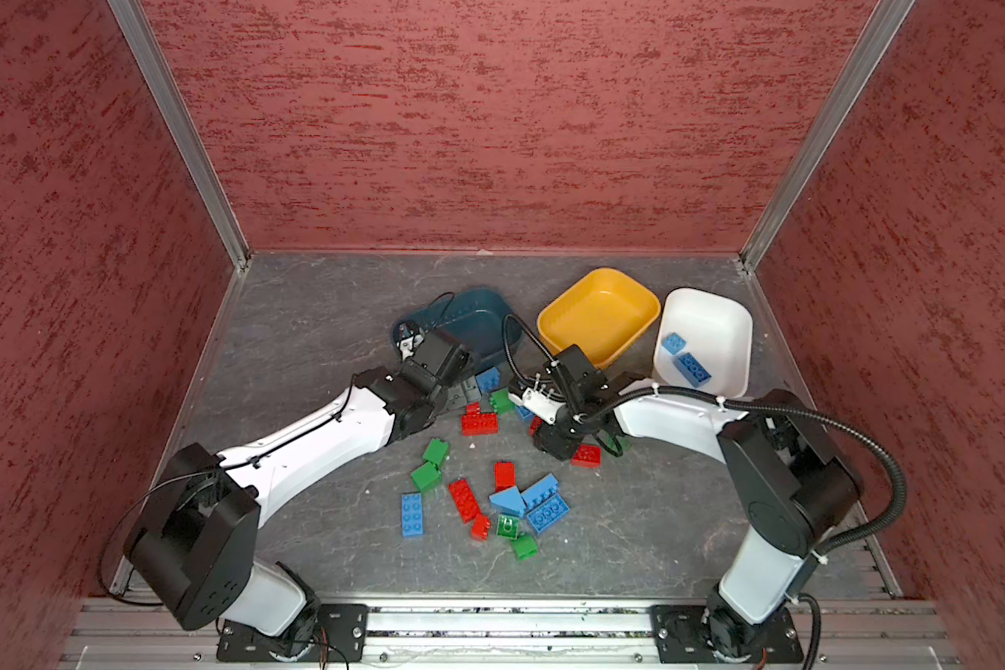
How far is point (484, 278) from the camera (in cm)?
120.6
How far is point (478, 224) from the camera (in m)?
1.203
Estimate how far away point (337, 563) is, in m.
0.820
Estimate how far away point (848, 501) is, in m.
0.497
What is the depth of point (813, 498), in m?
0.482
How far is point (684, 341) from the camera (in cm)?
107.2
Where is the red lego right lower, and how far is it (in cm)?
(589, 456), 91.7 cm
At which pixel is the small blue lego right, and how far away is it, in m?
(673, 342), 1.062 m
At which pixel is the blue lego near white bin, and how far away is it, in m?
(686, 363), 1.029 m
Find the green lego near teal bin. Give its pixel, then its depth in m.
(499, 402), 0.974 m
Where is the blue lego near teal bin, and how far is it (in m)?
(489, 380), 1.003 m
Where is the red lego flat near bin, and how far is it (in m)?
(475, 422), 0.955 m
